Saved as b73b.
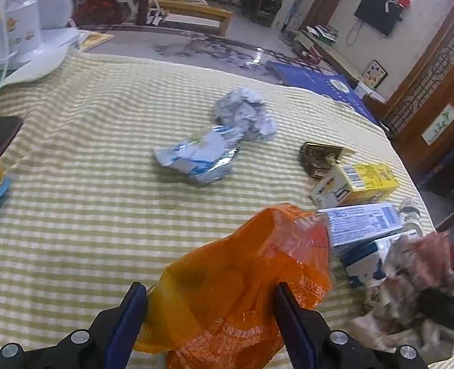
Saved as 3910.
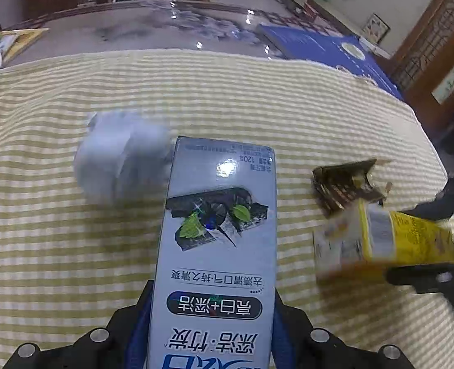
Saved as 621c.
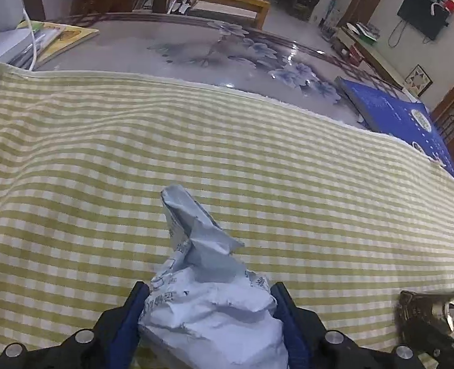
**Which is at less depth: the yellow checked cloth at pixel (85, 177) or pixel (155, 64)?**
The yellow checked cloth at pixel (85, 177), it seems.

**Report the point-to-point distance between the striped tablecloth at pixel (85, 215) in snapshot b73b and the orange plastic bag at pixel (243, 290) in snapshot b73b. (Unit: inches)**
Somewhere around 6.5 inches.

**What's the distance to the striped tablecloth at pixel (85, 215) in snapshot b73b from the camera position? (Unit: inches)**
I'd estimate 7.5 inches.

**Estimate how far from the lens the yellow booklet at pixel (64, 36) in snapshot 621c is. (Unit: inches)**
I'd estimate 9.8 inches.

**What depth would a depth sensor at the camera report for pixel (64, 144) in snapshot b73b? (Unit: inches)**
Roughly 8.8 inches from the viewpoint.

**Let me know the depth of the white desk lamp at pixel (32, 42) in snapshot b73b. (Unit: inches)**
I'd say 9.9 inches.

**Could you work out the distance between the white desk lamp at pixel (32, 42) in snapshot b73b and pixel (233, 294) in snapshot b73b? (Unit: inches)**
I get 16.7 inches.

